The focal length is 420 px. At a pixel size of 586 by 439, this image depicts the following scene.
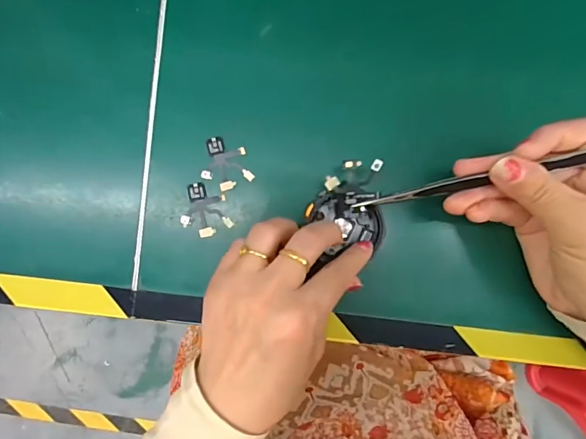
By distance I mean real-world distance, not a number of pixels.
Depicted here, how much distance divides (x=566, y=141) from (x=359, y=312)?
14.6 centimetres

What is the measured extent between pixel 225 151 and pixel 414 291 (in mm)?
154

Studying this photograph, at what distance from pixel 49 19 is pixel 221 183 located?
14.49 inches

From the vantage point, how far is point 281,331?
0.676 feet

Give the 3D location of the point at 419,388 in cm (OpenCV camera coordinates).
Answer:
(11.0, 15.0, 38.0)

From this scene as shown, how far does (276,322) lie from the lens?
20.8 centimetres

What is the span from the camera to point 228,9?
0.274 meters

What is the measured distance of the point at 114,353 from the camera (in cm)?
101.0

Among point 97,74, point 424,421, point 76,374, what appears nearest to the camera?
point 424,421

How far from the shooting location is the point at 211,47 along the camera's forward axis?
10.61 inches

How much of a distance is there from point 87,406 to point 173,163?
3.274ft

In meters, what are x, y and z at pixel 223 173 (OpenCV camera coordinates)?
(-0.046, -0.030, 0.269)

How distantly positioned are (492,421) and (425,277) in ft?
0.597

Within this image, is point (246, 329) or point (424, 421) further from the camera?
point (424, 421)

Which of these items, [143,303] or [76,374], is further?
[76,374]

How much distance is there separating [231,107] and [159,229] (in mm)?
93

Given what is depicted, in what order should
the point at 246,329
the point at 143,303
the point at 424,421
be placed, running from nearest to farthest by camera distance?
the point at 246,329, the point at 143,303, the point at 424,421

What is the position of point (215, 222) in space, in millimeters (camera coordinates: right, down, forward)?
(-51, 2, 269)

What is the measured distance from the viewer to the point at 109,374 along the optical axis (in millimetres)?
1007

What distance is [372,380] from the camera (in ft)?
1.240

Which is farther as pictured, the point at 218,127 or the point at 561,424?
the point at 561,424

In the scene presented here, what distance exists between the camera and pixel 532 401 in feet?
3.511

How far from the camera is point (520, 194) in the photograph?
0.738 ft
